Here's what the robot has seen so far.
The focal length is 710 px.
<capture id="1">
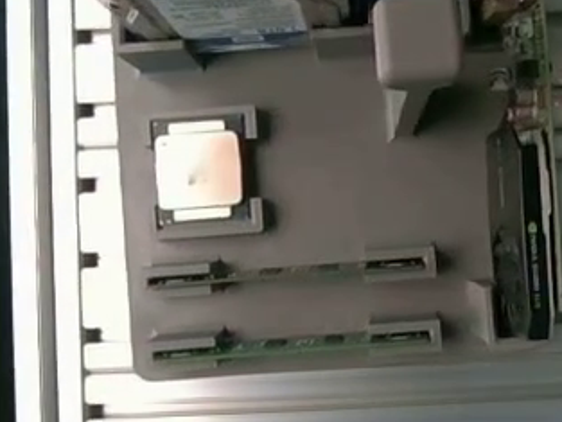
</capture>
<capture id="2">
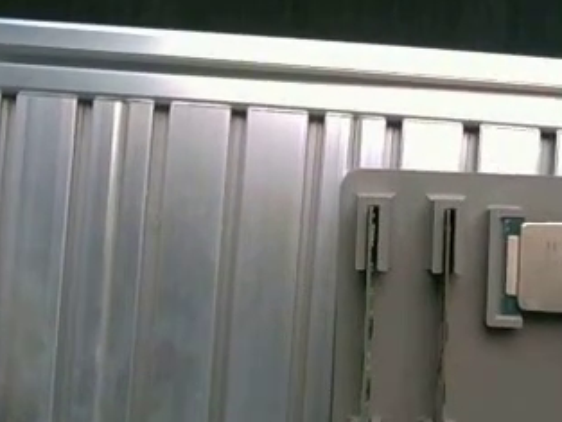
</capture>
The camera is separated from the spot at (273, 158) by 368 mm.
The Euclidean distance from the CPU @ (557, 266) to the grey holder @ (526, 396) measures 68 mm.
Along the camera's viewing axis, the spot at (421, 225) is 348 mm out.
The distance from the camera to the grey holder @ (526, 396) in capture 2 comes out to 339 mm.
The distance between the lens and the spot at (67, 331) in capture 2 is 379 mm.
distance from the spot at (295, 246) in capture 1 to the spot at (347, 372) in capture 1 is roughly 72 mm
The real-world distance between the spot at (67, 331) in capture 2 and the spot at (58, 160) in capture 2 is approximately 88 mm.
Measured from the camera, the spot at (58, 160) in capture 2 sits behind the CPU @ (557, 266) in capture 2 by 55 mm.
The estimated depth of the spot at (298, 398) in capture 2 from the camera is 362 mm.
